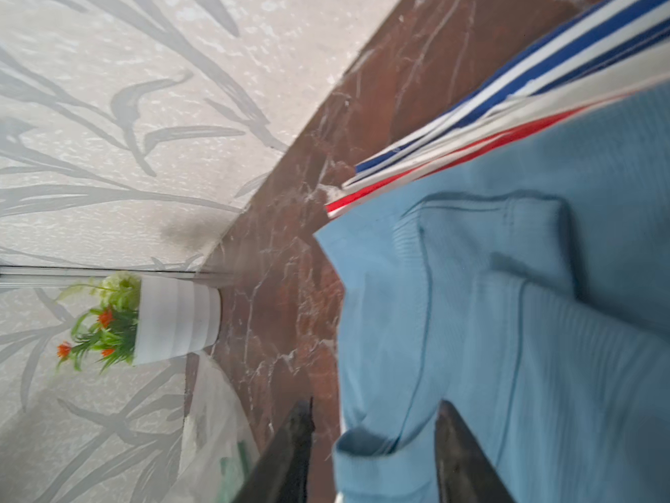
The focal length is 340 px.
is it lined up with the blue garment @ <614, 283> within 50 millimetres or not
no
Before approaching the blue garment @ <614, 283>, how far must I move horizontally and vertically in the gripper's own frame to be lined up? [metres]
right: 0.067 metres, up: 0.031 metres
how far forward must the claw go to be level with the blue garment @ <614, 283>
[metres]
0.015 metres
